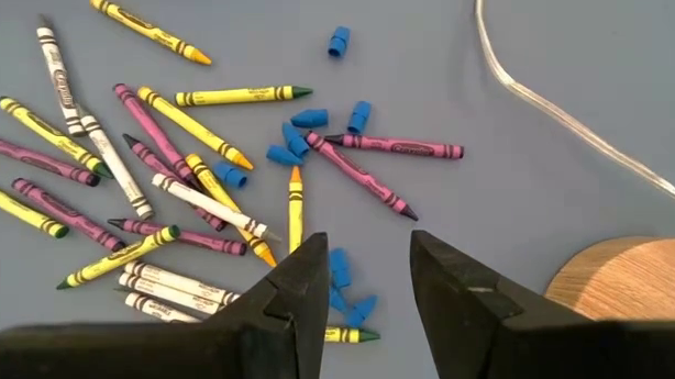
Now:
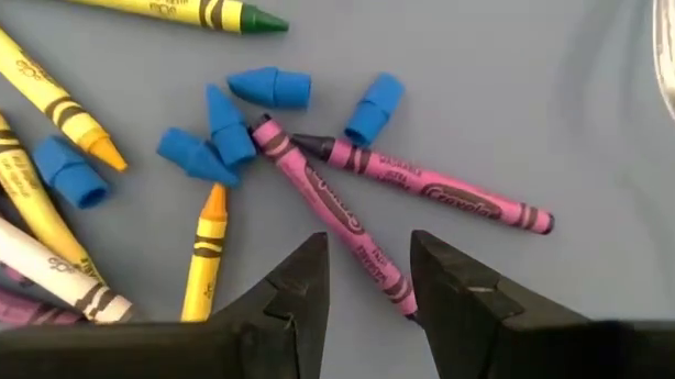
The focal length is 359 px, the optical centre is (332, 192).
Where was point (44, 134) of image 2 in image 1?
[216, 161]
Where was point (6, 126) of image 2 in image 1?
[201, 161]
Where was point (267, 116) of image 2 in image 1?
[311, 131]
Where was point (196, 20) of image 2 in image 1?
[273, 98]
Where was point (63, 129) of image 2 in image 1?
[225, 155]
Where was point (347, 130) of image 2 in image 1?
[349, 127]
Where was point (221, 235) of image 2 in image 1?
[301, 189]
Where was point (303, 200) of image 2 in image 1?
[336, 166]
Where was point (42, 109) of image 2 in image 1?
[216, 149]
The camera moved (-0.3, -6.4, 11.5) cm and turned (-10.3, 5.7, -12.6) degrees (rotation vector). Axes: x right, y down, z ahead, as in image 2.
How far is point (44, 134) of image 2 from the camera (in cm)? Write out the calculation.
In image 1: (216, 161)
Lens distortion: small
With the camera's turn undone = (216, 161) rotated by (10.3, -5.7, 12.6) degrees = (188, 61)
Shift in x = 188 - 44 = 144 px
Pixels from centre = 188 - 332 = -144 px
Depth = (focal length * move right - pixels from centre * move ahead) / shift = (359 * (-0.3) - (-144) * 11.5) / 144 = (-107.7 - (-1656)) / 144 = 1548.3 / 144 = 10.8 cm
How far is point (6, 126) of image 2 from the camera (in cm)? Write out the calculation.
In image 1: (201, 161)
Lens distortion: small
With the camera's turn undone = (201, 161) rotated by (10.3, -5.7, 12.6) degrees = (171, 57)
Shift in x = 171 - 6 = 165 px
Pixels from centre = 171 - 332 = -161 px
Depth = (focal length * move right - pixels from centre * move ahead) / shift = (359 * (-0.3) - (-161) * 11.5) / 165 = (-107.7 - (-1851.5)) / 165 = 1743.8 / 165 = 10.6 cm
